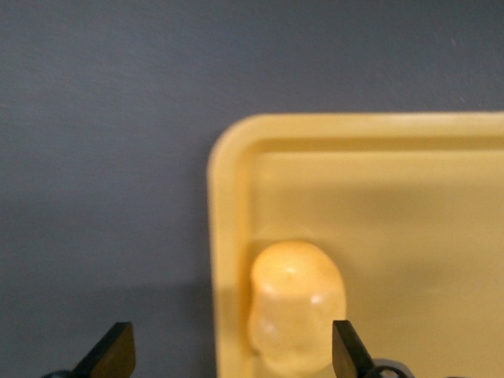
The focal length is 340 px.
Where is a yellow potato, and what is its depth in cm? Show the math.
Pixel: (298, 286)
Opposite edges: (251, 307), (345, 313)
Size in the image = sqrt((345 - 251)^2 + (313 - 307)^2) = 94 px
Real size ≈ 6.2 cm
Depth = focal length * real size / size in the image = 340 * 6.2 / 94 = 22.4 cm
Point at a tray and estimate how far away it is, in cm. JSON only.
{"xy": [417, 201], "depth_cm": 24.7}
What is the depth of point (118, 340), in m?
0.134
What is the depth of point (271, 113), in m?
0.234
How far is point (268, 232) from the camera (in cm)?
24.9
